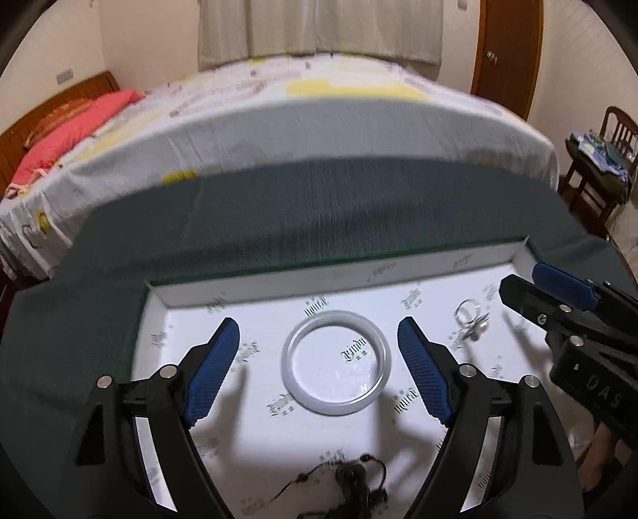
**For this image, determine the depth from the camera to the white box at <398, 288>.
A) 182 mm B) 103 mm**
A

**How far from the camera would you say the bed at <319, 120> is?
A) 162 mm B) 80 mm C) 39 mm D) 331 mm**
D

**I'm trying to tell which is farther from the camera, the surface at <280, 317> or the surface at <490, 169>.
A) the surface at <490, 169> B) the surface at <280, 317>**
A

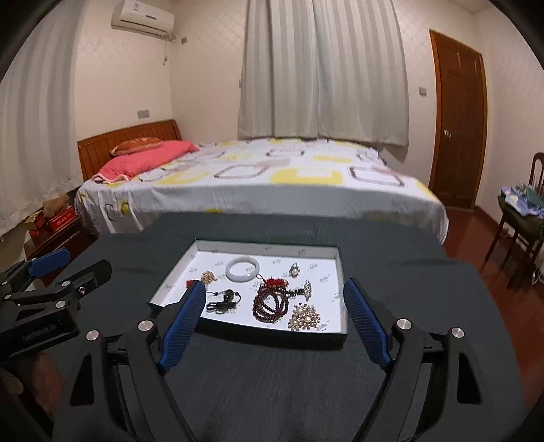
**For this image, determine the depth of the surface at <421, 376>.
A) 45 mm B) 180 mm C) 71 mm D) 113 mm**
B

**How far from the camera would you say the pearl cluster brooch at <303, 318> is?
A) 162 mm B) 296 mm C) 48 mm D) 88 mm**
B

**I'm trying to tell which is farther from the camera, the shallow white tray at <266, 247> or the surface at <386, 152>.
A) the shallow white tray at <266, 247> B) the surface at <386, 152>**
B

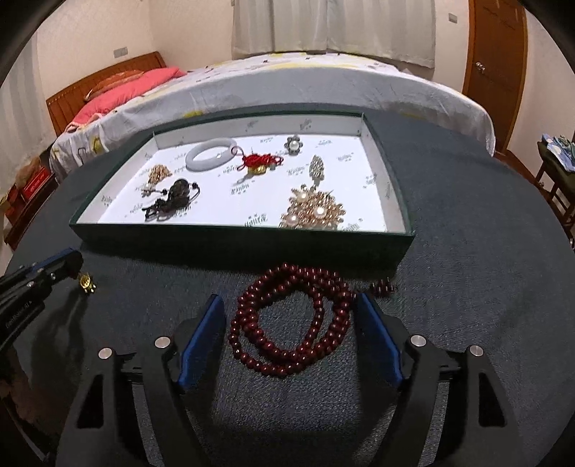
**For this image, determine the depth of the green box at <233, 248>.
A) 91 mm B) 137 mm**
B

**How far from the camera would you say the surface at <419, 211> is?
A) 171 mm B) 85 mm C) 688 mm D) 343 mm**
A

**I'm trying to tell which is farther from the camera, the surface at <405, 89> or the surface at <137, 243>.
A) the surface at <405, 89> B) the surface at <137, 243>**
A

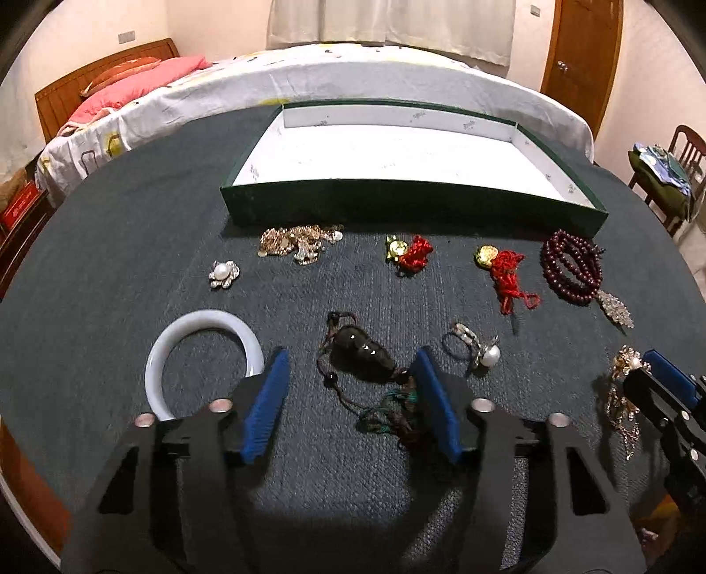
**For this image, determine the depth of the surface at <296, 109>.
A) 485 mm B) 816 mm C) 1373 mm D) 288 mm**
D

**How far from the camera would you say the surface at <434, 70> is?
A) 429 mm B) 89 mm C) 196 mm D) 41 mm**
A

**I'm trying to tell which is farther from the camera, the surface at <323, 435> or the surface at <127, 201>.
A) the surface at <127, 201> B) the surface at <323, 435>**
A

